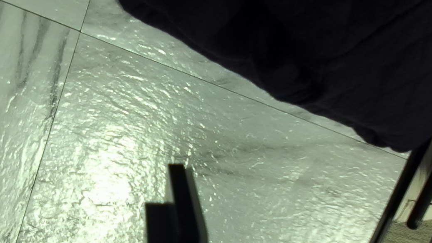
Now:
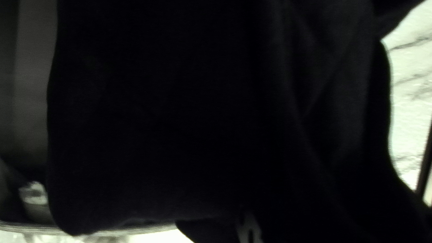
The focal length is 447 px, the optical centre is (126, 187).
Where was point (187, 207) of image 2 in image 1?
moved
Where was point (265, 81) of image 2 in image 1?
moved
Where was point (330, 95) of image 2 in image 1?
moved
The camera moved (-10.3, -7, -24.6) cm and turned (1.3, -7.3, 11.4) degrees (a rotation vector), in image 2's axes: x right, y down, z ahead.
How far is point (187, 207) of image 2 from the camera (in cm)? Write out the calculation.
Same point in image 1: it moved, so can't triangulate
Estimated depth ≈ 13.0 cm
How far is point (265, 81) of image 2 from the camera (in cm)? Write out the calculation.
Same point in image 1: it moved, so can't triangulate
Estimated depth ≈ 11.3 cm
